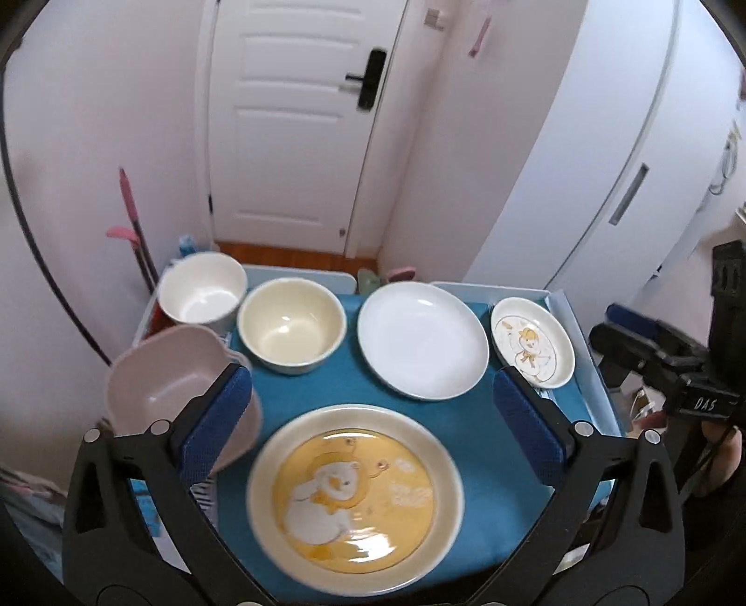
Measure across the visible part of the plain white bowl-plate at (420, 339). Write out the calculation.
Real span ≈ 19.1 cm
Edge pixels: (374, 292), (470, 389)
Apparent span = sqrt((470 - 374)^2 + (389 - 292)^2) = 136 px
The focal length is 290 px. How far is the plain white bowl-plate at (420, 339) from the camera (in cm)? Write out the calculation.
Distance = focal length * real span / apparent span = 290 * 19.1 / 136 = 40.7 cm
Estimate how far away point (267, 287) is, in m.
0.32
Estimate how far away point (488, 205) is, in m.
0.61
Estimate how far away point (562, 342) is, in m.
0.45
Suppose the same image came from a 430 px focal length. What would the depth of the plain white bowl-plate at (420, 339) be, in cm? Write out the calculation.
Distance = focal length * real span / apparent span = 430 * 19.1 / 136 = 60.4 cm
